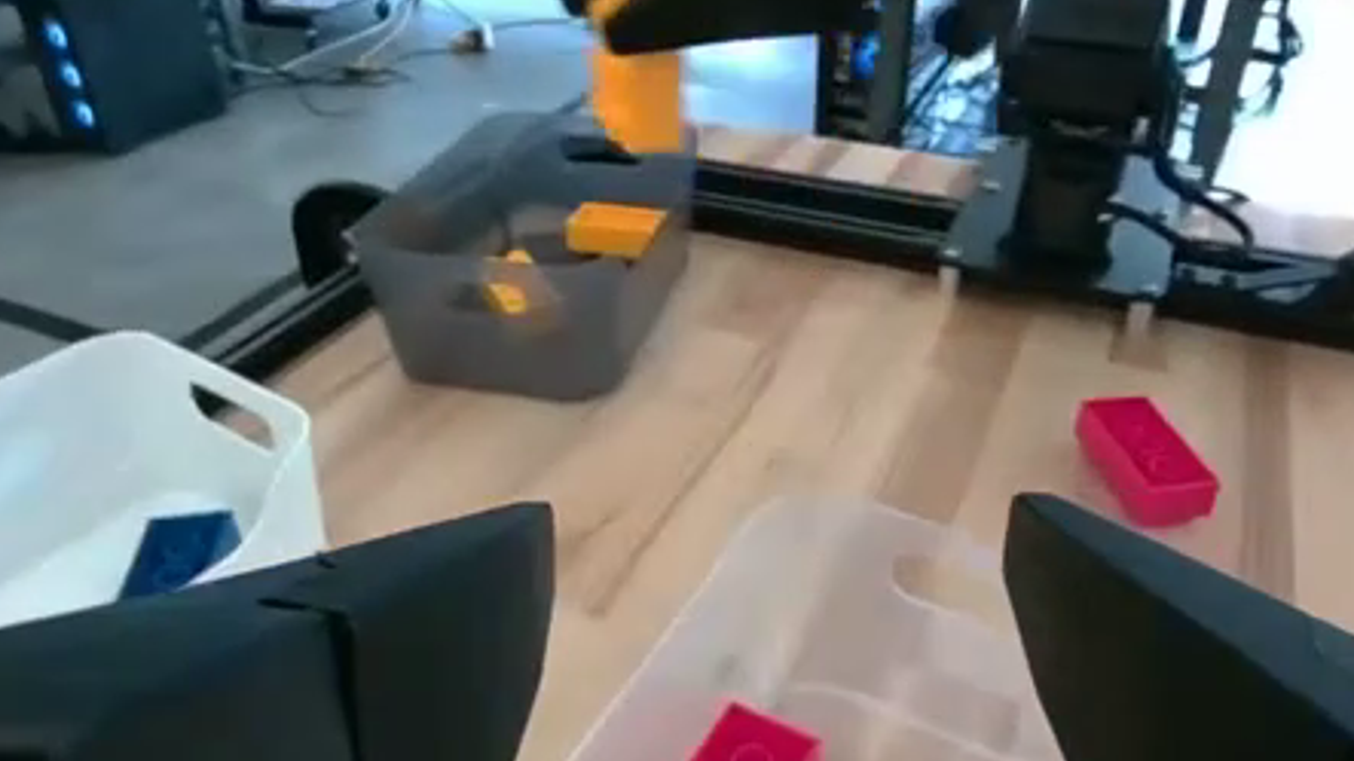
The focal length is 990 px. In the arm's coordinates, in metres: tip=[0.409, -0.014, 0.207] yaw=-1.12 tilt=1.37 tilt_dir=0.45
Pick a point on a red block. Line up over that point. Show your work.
Red block: at (1162, 484)
Going straight down, the gripper lands: below the picture
Offset right in the picture: about 0.193 m
Offset up in the picture: about 0.249 m
Picture right, in the arm's axes = (cos(yaw), sin(yaw)) = (cos(-1.12), sin(-1.12)) = (0.436, -0.900)
Picture up, in the arm's axes = (-sin(yaw), cos(yaw)) = (0.900, 0.436)
Move = offset right * picture right + offset up * picture up = 0.193 * (0.436, -0.900) + 0.249 * (0.900, 0.436) = (0.308, -0.065) m
New position = tip + move = (0.409, -0.014) + (0.308, -0.065) = (0.717, -0.079) m
Distance to move = sqrt(0.308^2 + (-0.065)^2) = 0.315 m
Lined up before the move (within 0.02 m)? 0.315 >= 0.02, so no
